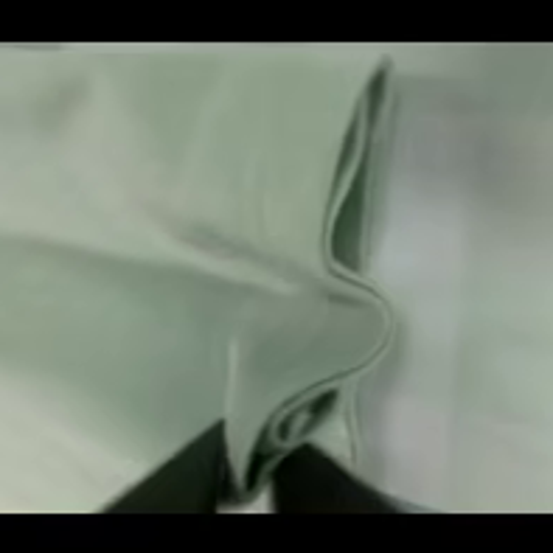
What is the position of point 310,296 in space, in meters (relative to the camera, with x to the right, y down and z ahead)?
(0.011, 0.006, 0.203)

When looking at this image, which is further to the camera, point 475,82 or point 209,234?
point 209,234

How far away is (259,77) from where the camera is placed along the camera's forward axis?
0.601 ft

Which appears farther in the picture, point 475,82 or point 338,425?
point 338,425

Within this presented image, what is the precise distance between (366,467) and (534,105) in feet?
0.432

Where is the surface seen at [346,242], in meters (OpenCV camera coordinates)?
(0.020, -0.010, 0.188)

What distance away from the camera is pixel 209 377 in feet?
0.770

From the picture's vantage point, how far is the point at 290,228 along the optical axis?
198mm

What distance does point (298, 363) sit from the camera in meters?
0.210

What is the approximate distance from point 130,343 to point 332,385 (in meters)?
0.083

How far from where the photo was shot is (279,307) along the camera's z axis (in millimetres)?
210

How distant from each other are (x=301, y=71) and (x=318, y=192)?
1.31 inches

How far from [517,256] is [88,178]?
0.145 m

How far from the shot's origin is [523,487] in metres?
0.187

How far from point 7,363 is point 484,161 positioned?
8.20 inches

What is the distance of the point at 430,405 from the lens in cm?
19.5

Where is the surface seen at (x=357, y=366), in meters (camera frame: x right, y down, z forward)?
(0.026, 0.029, 0.205)

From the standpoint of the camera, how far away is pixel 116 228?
0.228m

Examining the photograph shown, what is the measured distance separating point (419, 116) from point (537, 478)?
10.7 centimetres

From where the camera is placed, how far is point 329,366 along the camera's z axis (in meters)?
0.208

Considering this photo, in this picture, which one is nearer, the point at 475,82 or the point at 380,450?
the point at 475,82
